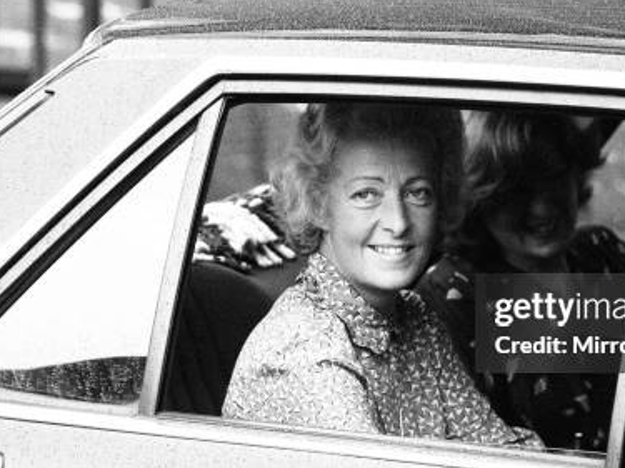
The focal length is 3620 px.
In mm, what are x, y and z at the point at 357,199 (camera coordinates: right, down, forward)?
(68, -53, 5467)

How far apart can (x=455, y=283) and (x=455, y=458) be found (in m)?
2.31

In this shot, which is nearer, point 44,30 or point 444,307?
point 444,307

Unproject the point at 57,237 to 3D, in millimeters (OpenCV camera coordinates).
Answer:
(-337, 4, 4790)

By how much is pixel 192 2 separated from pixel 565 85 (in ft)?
3.27

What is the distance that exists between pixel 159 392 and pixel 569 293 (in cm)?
120

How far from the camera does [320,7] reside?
505 cm

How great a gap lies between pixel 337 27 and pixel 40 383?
619 mm

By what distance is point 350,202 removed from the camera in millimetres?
5471

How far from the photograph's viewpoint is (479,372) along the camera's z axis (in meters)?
5.83

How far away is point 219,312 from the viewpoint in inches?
228

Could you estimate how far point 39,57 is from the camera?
468 inches

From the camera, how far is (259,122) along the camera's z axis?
707cm

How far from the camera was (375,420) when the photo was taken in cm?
504

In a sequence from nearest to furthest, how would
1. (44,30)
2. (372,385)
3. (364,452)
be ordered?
(364,452), (372,385), (44,30)

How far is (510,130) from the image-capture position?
661cm

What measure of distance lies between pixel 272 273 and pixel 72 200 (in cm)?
187

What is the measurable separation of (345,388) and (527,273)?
64.9 inches

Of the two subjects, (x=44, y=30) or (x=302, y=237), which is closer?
(x=302, y=237)

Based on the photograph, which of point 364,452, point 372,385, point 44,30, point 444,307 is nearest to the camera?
point 364,452

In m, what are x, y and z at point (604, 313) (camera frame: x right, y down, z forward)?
(0.40, 0.11, 4.90)

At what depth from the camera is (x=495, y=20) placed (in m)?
4.82

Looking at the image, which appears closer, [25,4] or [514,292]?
[514,292]
